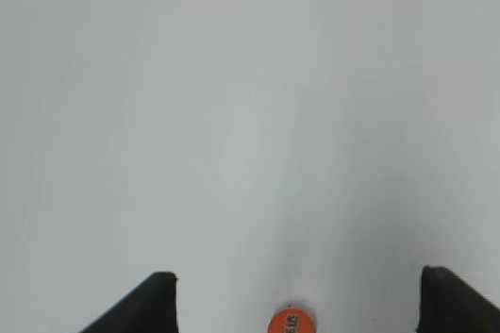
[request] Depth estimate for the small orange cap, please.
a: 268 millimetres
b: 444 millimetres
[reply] a
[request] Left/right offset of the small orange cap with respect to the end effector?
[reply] left by 2 millimetres
